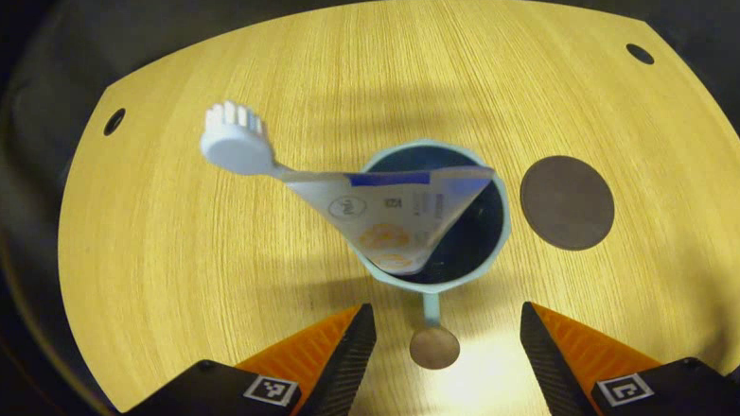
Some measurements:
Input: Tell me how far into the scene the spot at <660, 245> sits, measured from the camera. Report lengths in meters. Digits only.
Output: 0.20
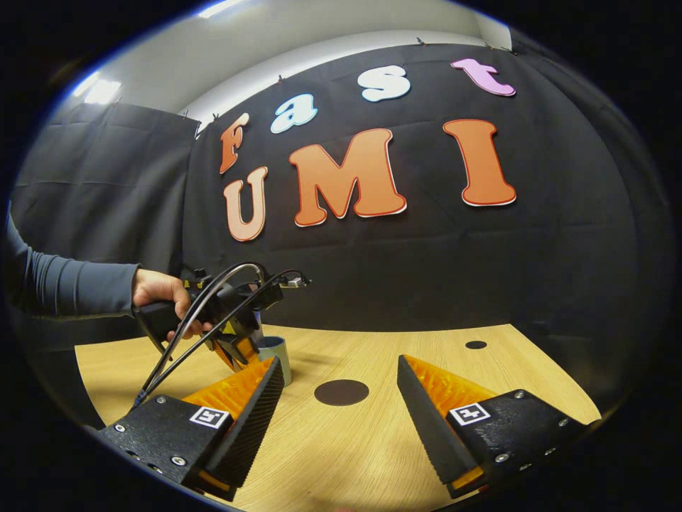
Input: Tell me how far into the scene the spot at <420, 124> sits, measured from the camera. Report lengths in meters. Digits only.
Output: 0.52
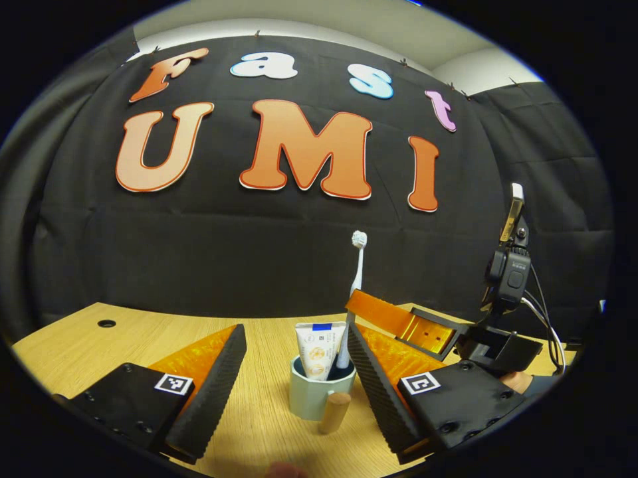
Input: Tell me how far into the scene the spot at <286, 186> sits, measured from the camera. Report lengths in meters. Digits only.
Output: 0.53
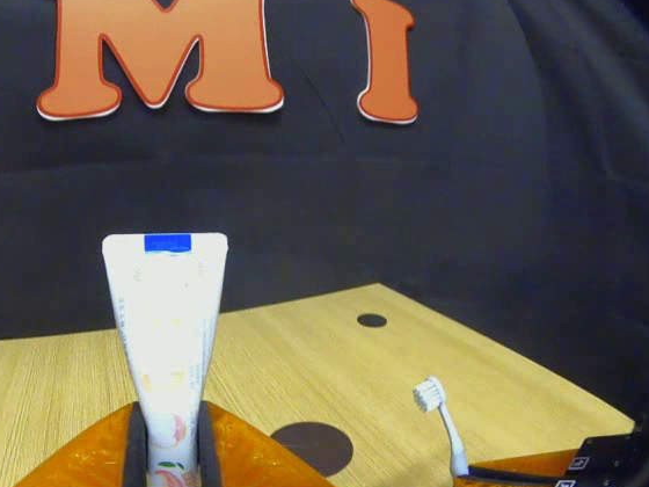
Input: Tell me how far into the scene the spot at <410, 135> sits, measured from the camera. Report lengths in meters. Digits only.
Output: 0.77
